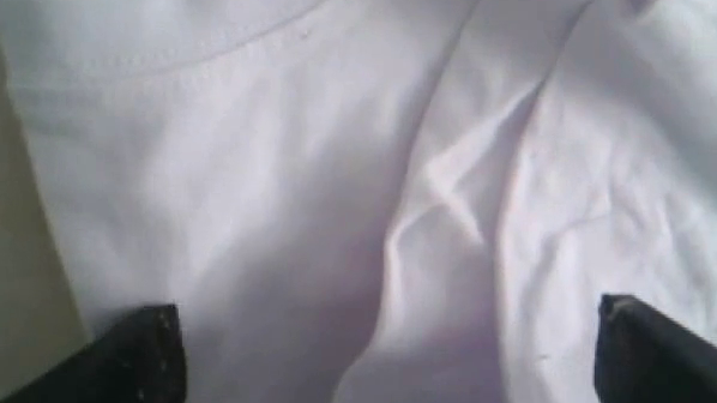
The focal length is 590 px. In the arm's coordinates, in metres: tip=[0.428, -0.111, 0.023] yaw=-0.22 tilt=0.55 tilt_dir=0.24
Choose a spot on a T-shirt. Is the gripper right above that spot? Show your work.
T-shirt: at (355, 143)
Where the gripper would land: (345, 312)
Offset right in the image ≈ 0.004 m
Offset up in the image ≈ 0.040 m
Image right, in the arm's axes = (cos(yaw), sin(yaw)) = (cos(-0.22), sin(-0.22)) = (0.976, -0.218)
Image up, in the arm's axes = (-sin(yaw), cos(yaw)) = (0.218, 0.976)
Move = offset right × image right + offset up × image up = 0.004 × (0.976, -0.218) + 0.040 × (0.218, 0.976) = (0.013, 0.038) m
Goal = tip + move = (0.428, -0.111) + (0.013, 0.038) = (0.441, -0.073) m
Length of the move = √(0.013² + 0.038²) = 0.040 m
Lined up (within 0.02 m)? 0.040 ≥ 0.02, so no
